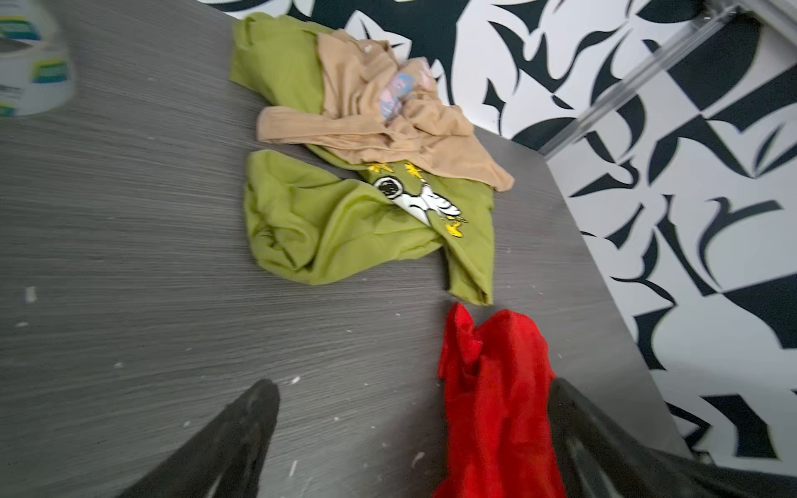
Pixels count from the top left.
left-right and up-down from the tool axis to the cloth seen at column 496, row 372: right by 0.09 metres / down by 0.15 metres
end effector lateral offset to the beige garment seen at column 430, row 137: right by 0.04 metres
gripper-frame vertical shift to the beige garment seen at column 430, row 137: up by 0.02 metres
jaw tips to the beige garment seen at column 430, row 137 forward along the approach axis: 0.42 metres
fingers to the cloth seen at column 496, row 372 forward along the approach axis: 0.13 metres
